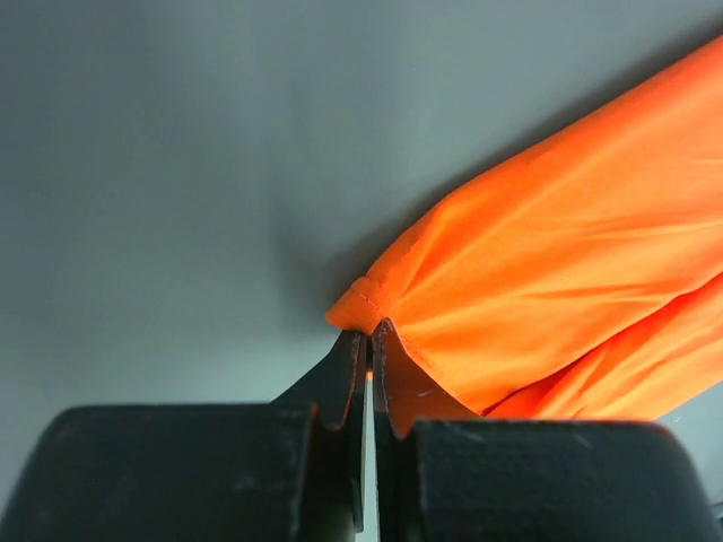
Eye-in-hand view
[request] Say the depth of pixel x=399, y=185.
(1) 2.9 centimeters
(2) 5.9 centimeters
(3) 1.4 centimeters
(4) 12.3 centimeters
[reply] 4
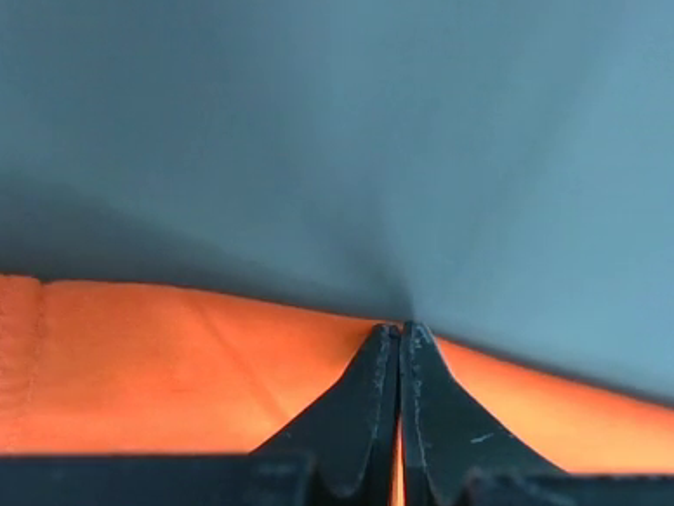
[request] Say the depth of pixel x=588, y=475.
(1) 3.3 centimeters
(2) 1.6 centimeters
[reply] 1
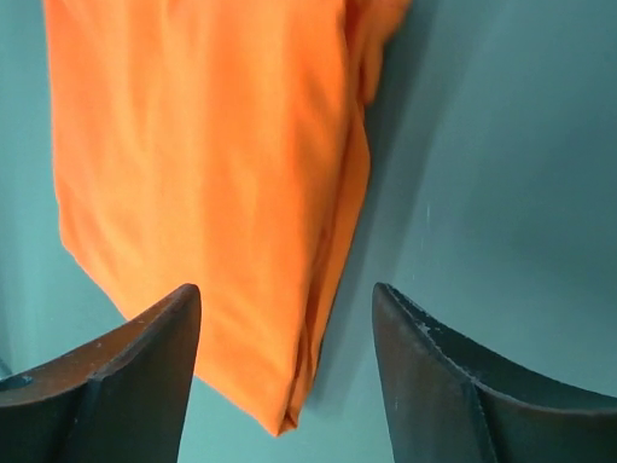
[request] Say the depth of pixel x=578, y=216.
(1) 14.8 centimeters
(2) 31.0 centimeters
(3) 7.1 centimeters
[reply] 1
